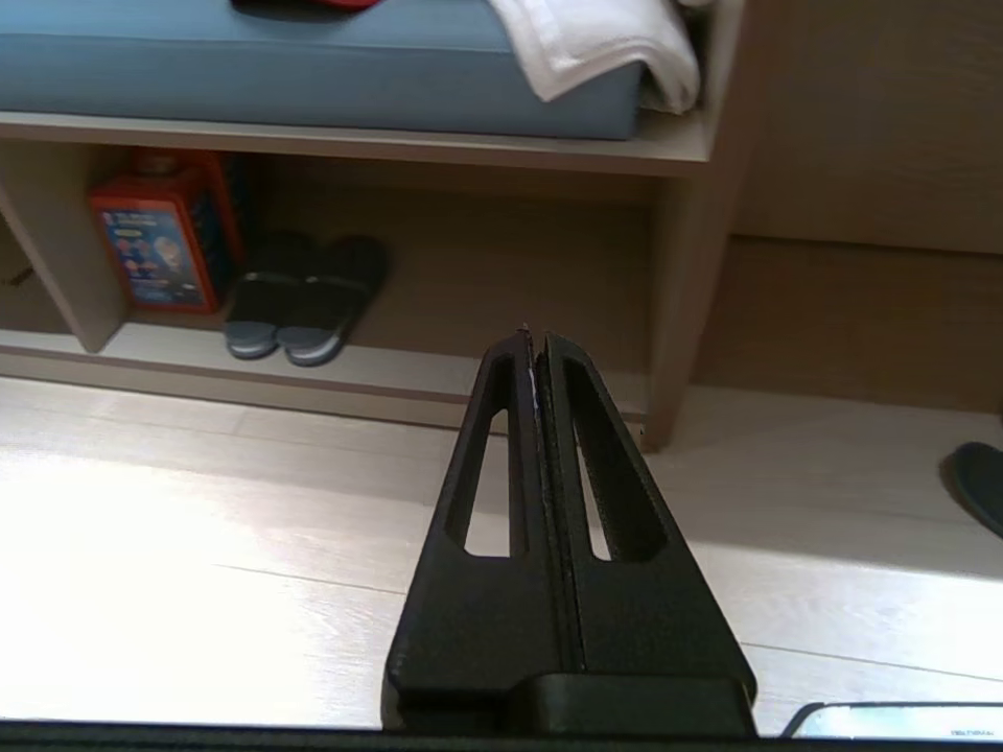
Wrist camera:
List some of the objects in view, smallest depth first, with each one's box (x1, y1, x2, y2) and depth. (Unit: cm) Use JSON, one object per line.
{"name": "black slipper", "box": [224, 232, 314, 359], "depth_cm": 101.0}
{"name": "black slipper", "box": [277, 236, 389, 367], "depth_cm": 104.1}

